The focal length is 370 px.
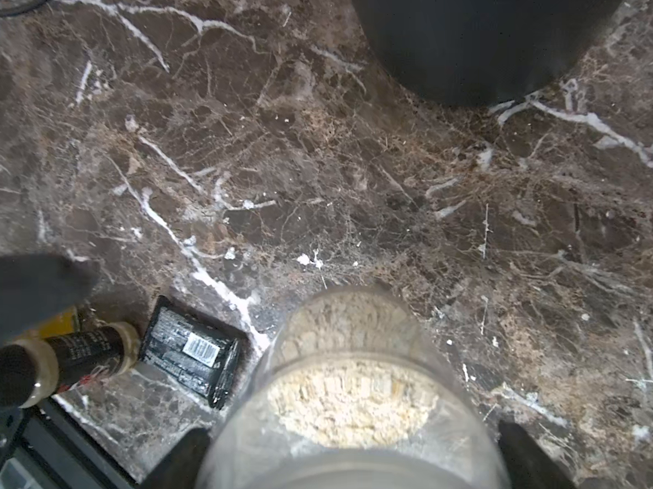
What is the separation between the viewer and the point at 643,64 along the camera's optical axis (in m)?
0.22

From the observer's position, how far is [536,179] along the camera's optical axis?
9.36 inches

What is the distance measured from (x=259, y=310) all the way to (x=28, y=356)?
0.475 feet

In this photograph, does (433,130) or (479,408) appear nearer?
(479,408)

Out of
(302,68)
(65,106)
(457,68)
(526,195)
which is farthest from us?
(65,106)

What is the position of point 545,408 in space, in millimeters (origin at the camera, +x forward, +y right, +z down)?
(228, 140, 97)

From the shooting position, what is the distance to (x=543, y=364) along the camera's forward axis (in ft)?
0.75

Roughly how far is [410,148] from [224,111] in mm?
160

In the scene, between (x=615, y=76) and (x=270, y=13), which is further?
(x=270, y=13)

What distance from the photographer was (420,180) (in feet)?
0.86

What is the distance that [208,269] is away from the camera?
0.31 m

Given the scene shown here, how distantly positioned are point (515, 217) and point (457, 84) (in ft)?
0.30

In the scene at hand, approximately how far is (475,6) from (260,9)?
21.6cm

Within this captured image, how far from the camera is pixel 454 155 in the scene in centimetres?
25.5

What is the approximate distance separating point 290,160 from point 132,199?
0.15m

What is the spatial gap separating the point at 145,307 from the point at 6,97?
0.26 m

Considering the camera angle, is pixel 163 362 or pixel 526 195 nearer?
pixel 526 195

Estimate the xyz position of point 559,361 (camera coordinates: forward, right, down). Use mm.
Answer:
(227, 150, 69)

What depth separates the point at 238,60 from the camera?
0.32 meters

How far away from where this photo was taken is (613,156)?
0.22 meters

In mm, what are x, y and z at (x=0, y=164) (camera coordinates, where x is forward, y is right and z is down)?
(392, -321, -75)

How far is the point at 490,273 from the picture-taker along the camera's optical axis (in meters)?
0.24

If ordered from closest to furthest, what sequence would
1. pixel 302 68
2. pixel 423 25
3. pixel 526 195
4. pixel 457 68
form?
pixel 423 25 → pixel 457 68 → pixel 526 195 → pixel 302 68
